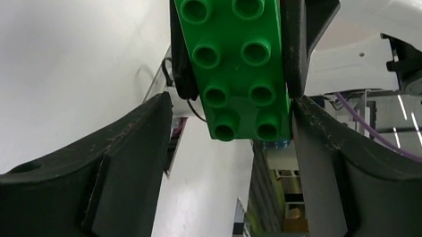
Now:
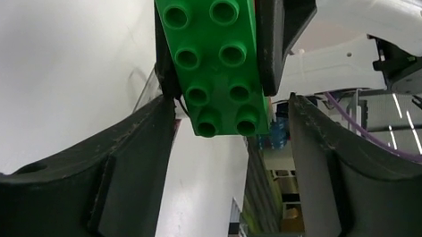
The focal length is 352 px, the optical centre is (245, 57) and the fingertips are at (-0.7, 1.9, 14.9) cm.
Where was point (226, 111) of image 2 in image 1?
[246, 114]
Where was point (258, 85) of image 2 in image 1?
[283, 86]
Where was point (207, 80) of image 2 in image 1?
[227, 79]
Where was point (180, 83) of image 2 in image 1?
[197, 83]
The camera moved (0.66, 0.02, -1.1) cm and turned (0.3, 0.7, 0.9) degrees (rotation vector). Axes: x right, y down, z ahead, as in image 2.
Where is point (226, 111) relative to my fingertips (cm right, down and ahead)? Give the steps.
Same point in image 1: (246, 114)
Lens distortion: small
With the camera's turn undone = (246, 114) rotated by (-0.3, -0.7, -0.9) degrees = (243, 116)
Shift in x = 243 − 226 = 17 px
Pixels from centre = 243 − 245 = -2 px
Depth = (focal length × move right − pixels from centre × move ahead) / shift = (352 × 0.66 − (-2) × (-1.1)) / 17 = (232.32 − 2.2) / 17 = 230.12 / 17 = 13.5 cm
Right of the camera = (x − centre x) × depth / focal length = (226 − 245) × 13.5 / 352 = -0.7 cm
Down from the camera = (y − centre y) × depth / focal length = (111 − 57) × 13.5 / 352 = 2.1 cm
Offset = (right, down, depth) − fingertips = (-0.7, 2.1, 13.5) − (-0.7, 1.9, 14.9) = (0.0, 0.2, -1.4) cm
Between the fingers? yes
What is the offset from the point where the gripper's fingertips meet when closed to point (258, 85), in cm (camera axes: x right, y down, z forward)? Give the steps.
Same point in image 1: (283, 86)
Lens distortion: small
With the camera's turn undone = (283, 86) rotated by (-0.3, -0.7, -0.9) degrees = (279, 87)
Shift in x = 279 − 258 = 21 px
Pixels from centre = 279 − 245 = 34 px
Depth = (focal length × move right − pixels from centre × move ahead) / shift = (352 × 0.66 − 34 × (-1.1)) / 21 = (232.32 − (-37.4)) / 21 = 269.72 / 21 = 12.8 cm
Right of the camera = (x − centre x) × depth / focal length = (258 − 245) × 12.8 / 352 = 0.5 cm
Down from the camera = (y − centre y) × depth / focal length = (85 − 57) × 12.8 / 352 = 1.0 cm
Offset = (right, down, depth) − fingertips = (0.5, 1.0, 12.8) − (-0.7, 1.9, 14.9) = (1.2, -0.9, -2.1) cm
Between the fingers? no
